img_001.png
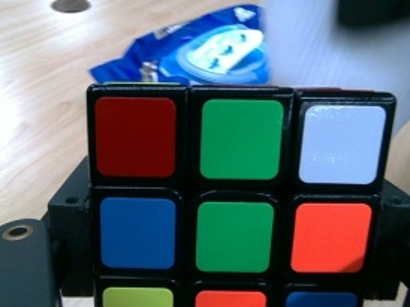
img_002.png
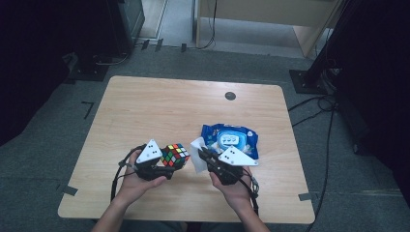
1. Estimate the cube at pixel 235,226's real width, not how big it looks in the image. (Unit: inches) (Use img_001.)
0.6 in.
